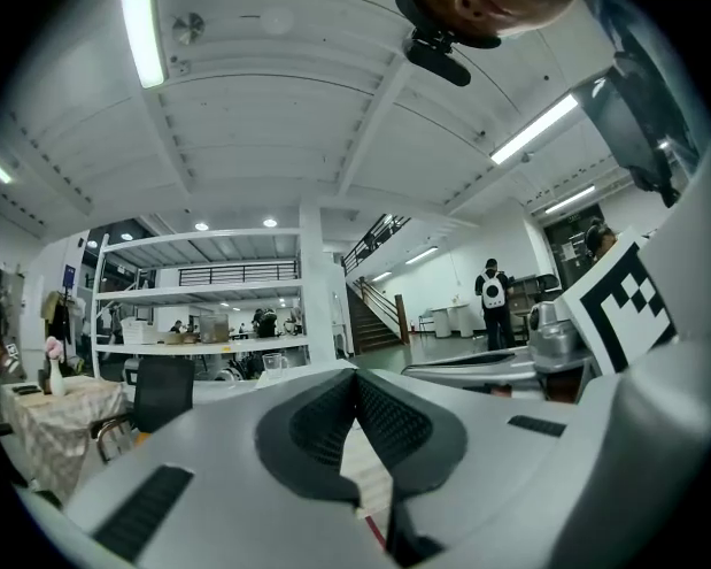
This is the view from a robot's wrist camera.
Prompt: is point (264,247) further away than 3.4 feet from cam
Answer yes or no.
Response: yes

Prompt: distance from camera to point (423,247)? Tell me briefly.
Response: 15.2 feet, roughly.

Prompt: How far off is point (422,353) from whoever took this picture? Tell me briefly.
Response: It's roughly 9.6 feet from the lens.

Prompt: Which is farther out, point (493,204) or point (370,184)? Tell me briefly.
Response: Probably point (493,204).

